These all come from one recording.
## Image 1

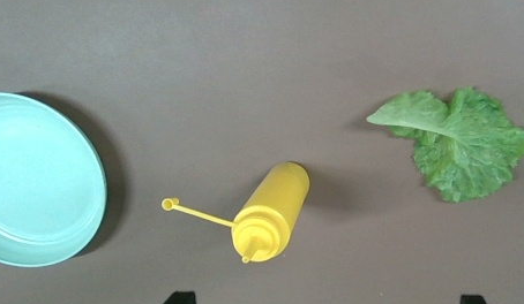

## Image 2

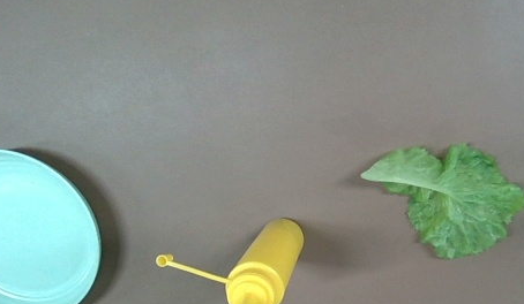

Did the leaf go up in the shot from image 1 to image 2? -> no
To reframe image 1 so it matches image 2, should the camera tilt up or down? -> up
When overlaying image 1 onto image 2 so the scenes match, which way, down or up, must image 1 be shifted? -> down
